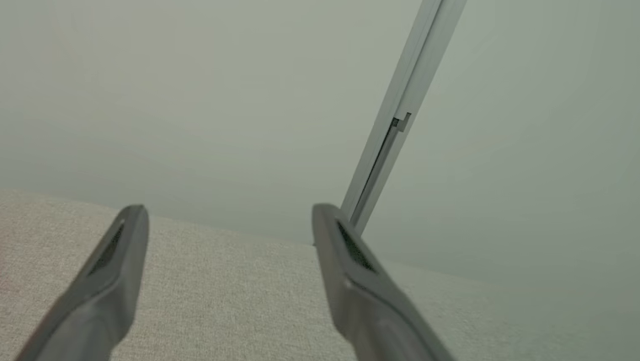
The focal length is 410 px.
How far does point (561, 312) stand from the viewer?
55.1 cm

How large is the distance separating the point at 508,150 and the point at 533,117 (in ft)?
0.222

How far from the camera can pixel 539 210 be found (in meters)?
0.879

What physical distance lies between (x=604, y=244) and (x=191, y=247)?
890 mm

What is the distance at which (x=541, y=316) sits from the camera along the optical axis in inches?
20.24

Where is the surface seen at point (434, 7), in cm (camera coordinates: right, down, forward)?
(17.4, -26.8, 68.0)

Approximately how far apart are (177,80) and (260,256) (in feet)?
1.130

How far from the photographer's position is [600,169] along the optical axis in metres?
0.864

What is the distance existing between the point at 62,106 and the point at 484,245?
82.0cm

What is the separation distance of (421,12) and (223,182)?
41.4cm

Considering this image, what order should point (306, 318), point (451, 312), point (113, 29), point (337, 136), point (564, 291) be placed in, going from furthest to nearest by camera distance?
point (564, 291)
point (337, 136)
point (113, 29)
point (451, 312)
point (306, 318)

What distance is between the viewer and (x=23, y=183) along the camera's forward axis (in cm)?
60.9

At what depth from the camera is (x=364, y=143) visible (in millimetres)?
740

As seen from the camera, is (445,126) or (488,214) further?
(488,214)

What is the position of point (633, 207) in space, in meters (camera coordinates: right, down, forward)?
(0.609, 0.053, 0.915)

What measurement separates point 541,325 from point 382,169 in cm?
36.2

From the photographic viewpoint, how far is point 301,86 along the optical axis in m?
0.672

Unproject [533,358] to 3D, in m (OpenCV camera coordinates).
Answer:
(0.192, 0.162, 0.409)

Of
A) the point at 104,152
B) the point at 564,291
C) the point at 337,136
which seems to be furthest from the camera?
the point at 564,291

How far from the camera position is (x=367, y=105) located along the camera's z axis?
0.713 metres

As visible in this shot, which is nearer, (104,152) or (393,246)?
(104,152)

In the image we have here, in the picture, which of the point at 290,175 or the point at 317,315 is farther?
the point at 290,175

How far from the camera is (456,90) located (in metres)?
0.748
